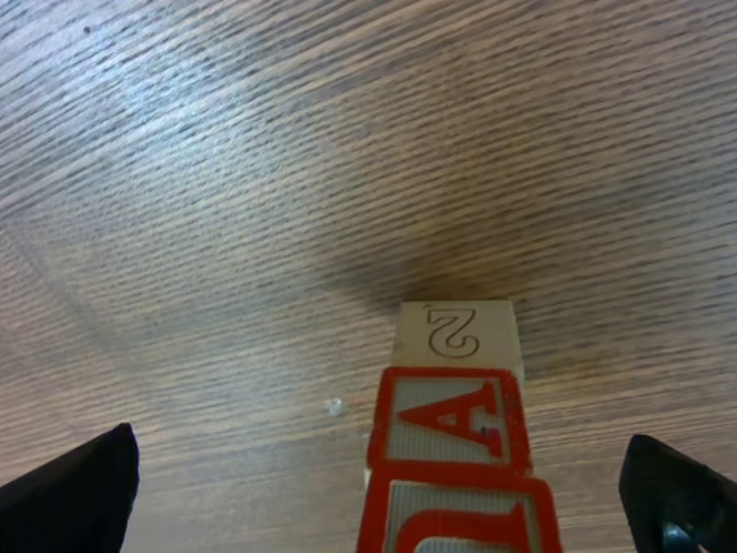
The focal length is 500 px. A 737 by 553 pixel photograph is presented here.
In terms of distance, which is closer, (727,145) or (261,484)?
(727,145)

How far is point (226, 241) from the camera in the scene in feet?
0.46

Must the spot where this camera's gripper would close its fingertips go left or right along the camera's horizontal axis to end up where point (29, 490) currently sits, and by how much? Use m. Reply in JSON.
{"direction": "left", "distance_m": 0.049}

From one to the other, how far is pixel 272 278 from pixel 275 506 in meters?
0.10

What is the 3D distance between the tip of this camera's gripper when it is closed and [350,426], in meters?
0.07

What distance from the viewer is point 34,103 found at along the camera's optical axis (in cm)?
12.8

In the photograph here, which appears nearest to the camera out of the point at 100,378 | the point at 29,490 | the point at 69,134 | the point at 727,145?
the point at 29,490

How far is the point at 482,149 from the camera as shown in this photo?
0.385ft

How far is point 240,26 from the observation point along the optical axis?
0.368 feet

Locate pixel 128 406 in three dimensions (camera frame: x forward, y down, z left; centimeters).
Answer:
(17.9, 4.6, 8.5)

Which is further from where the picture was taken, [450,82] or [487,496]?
[450,82]

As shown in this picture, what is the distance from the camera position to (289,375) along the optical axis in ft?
0.53

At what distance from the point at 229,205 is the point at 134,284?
4.4cm

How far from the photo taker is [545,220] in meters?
0.12

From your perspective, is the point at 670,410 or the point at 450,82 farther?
the point at 670,410

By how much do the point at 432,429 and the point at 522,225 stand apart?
58mm

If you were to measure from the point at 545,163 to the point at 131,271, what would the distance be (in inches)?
4.72

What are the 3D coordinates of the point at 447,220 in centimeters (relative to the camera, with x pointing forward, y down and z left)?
(12.7, -1.4, -2.0)

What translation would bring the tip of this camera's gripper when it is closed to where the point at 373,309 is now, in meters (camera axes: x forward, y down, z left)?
(0.049, -0.025, 0.001)

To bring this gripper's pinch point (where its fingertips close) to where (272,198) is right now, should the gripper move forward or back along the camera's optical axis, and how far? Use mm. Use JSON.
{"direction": "forward", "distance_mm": 37}

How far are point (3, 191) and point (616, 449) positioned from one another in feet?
0.66

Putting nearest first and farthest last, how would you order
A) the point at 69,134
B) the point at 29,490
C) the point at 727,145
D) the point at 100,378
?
the point at 29,490 → the point at 727,145 → the point at 69,134 → the point at 100,378

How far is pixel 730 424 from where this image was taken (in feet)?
0.48

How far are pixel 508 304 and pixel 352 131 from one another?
0.201ft

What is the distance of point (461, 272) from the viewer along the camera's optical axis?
13.4cm

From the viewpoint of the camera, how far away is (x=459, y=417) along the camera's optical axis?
0.326 ft

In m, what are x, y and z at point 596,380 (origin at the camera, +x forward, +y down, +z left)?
(0.145, 0.031, -0.067)
